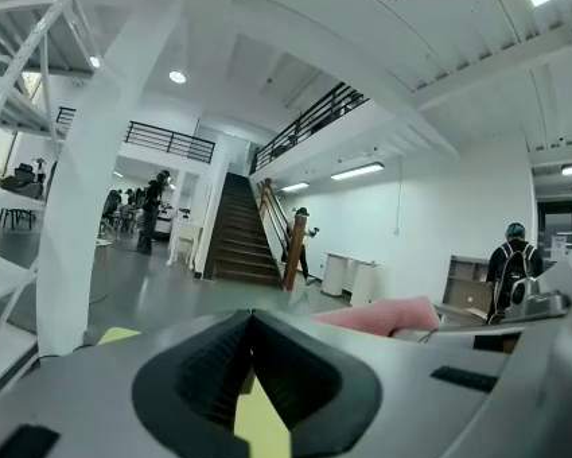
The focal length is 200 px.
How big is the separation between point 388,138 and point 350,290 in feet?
8.458

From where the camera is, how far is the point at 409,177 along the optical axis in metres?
3.187

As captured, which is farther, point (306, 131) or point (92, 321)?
point (306, 131)

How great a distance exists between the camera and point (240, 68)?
166.49 inches

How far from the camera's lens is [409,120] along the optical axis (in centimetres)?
202.6

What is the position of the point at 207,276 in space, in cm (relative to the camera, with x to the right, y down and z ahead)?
(-116.0, 74.6, 290.2)

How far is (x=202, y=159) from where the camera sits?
224.32 inches

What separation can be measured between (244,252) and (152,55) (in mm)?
3273

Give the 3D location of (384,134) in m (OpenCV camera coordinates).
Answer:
(1.429, -1.300, 2.629)

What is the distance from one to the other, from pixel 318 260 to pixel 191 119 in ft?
18.426

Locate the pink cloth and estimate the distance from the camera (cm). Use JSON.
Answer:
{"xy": [380, 315], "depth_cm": 15.5}

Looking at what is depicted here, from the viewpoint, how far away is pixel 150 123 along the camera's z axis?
485.2 centimetres

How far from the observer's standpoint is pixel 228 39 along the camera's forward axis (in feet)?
10.435

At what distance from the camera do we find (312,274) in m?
4.535

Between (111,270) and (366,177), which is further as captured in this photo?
(366,177)

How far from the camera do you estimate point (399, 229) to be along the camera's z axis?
322.8 cm

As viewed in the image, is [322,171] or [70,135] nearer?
[70,135]

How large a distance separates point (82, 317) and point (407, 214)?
3.985 m
